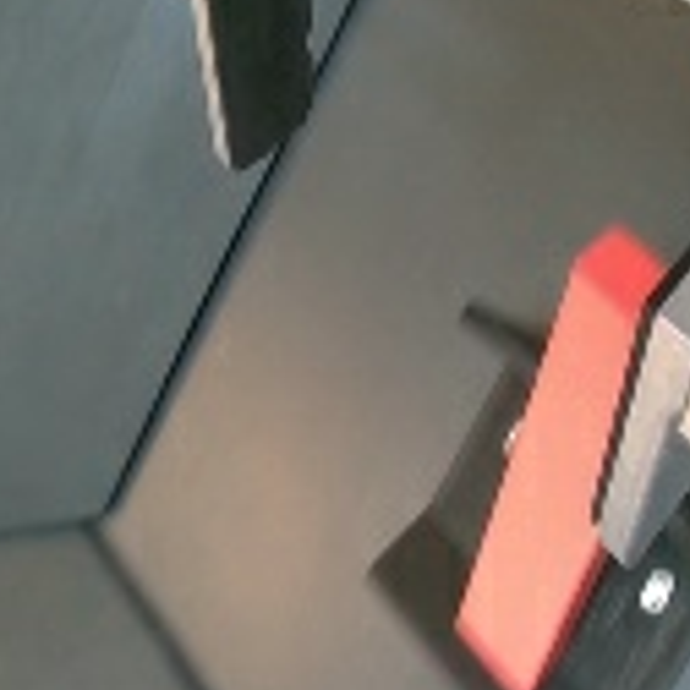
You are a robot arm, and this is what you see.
> Point (46, 468): how much farther than point (583, 282)?
9.1 inches
> Point (101, 659): how much farther than point (484, 106)?
2.4 inches
> Point (73, 517): how much farther than point (358, 397)?
2.9 inches
> Estimate the real-world distance between point (484, 106) and point (30, 369).
10.3 inches
> Let me know the depth of point (30, 369).
18.5 inches
